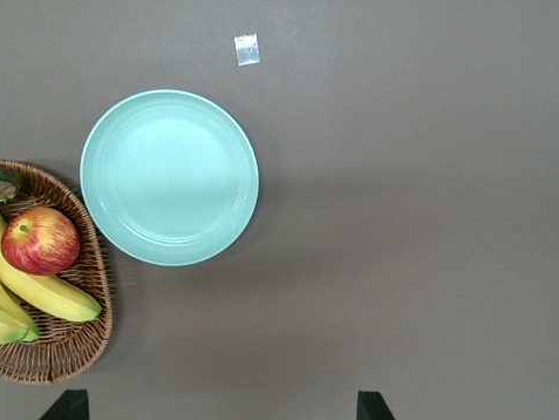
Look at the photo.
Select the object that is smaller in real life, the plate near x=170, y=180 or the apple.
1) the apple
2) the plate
1

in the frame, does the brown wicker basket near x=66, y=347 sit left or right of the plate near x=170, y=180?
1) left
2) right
1

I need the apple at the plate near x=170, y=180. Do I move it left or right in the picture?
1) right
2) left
1

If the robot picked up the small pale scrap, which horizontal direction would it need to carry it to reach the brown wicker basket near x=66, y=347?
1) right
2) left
2

